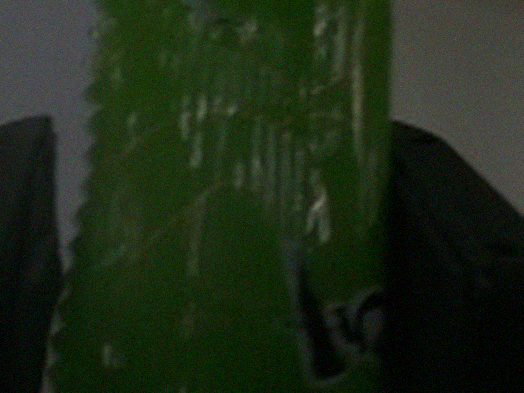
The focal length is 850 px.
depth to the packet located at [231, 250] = 3 inches.
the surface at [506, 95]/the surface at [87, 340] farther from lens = The surface at [506, 95].
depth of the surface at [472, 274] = 3 inches.
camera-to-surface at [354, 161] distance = 3 inches.
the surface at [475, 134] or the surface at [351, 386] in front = The surface at [351, 386].
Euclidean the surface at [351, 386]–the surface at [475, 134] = 6 inches.
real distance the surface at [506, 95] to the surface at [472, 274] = 6 inches.
